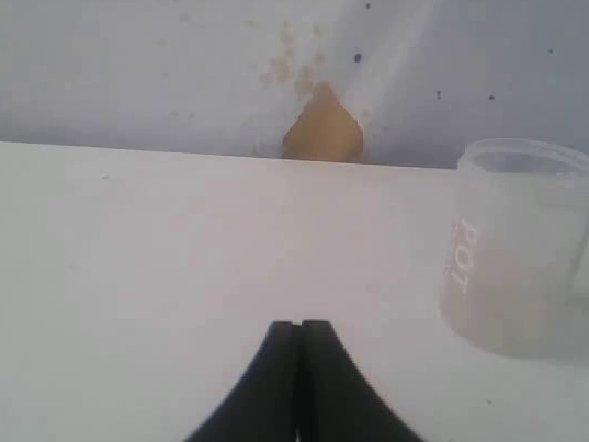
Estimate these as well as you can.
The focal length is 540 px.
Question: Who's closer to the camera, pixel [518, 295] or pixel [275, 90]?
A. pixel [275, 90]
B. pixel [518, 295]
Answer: B

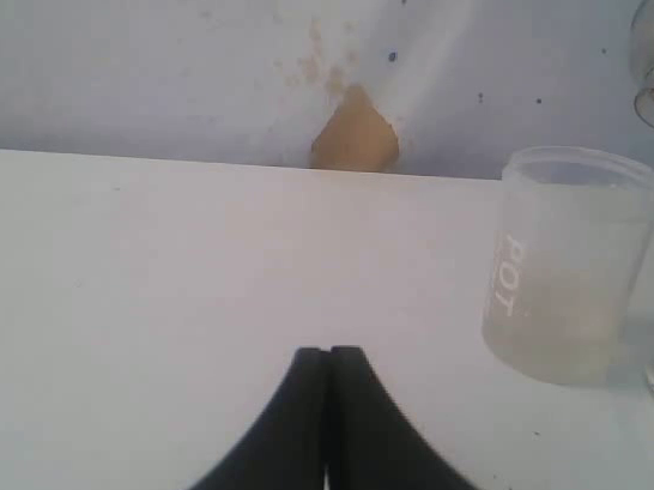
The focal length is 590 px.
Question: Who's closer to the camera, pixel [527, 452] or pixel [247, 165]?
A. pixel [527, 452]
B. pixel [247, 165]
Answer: A

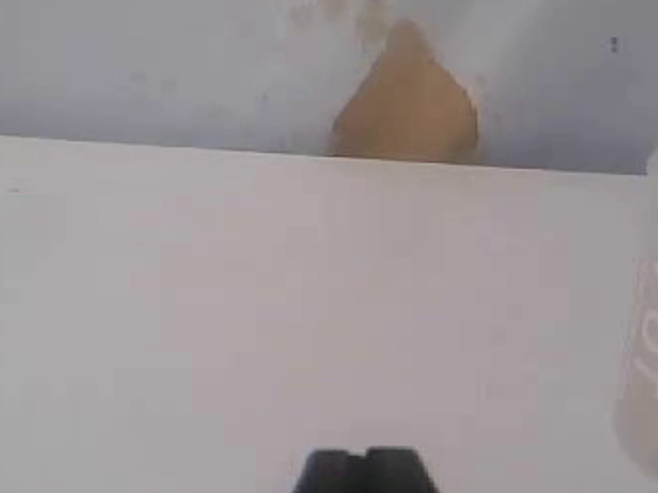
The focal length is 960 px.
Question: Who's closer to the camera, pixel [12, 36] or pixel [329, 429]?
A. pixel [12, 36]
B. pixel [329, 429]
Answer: B

